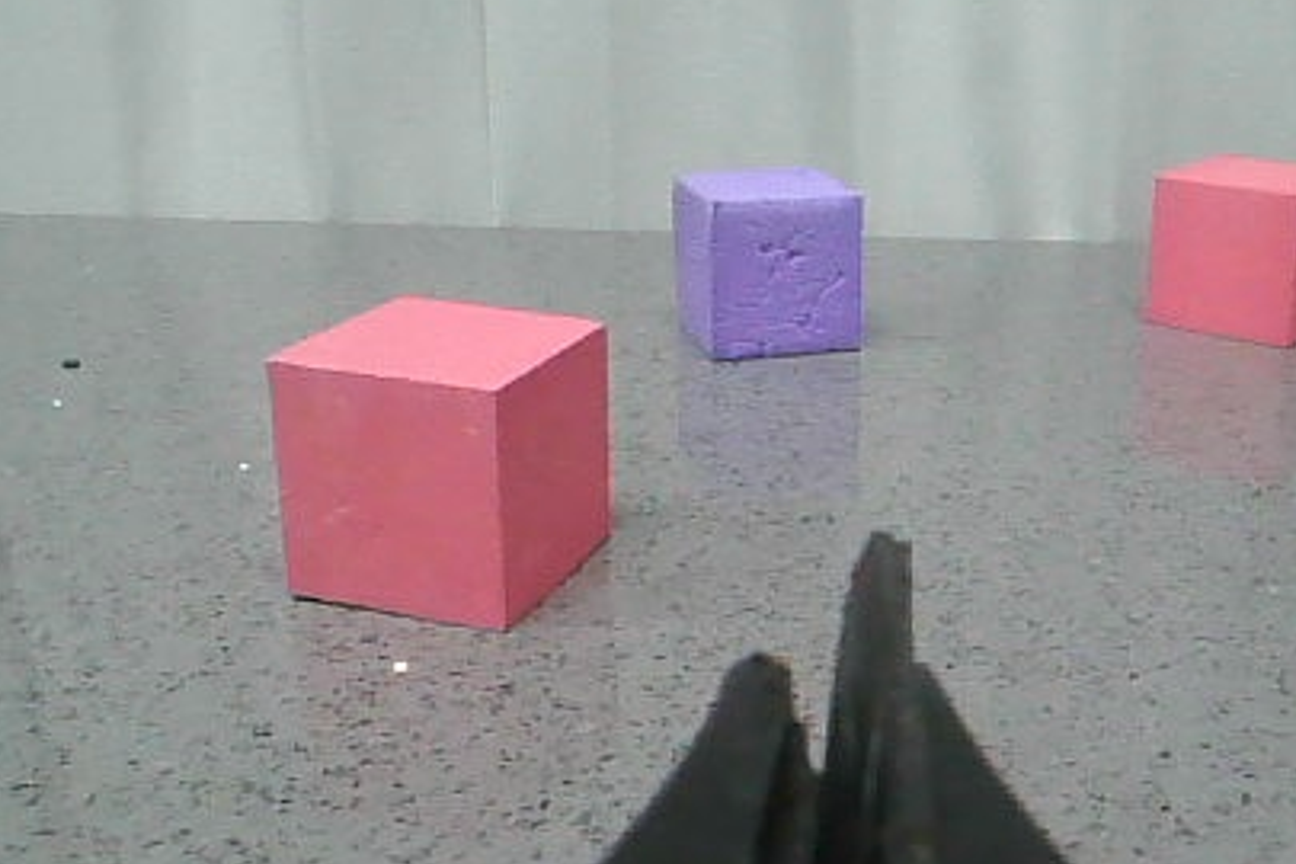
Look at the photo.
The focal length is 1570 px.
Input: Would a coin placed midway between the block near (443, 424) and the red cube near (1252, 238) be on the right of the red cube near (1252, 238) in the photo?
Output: no
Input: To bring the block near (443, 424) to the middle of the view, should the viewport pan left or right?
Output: left
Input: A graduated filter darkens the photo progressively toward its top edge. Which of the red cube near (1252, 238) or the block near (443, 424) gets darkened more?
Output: the red cube
